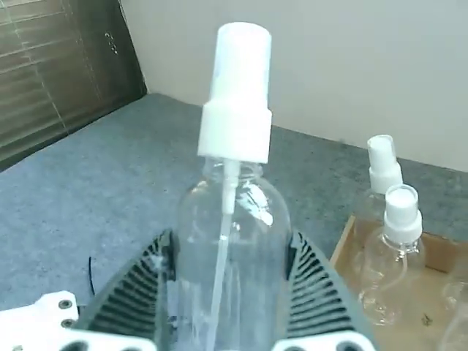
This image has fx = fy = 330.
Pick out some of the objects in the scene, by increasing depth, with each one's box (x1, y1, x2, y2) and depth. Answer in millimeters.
brown cardboard box: [331, 216, 468, 351], 299 mm
window blind: [0, 0, 146, 170], 620 mm

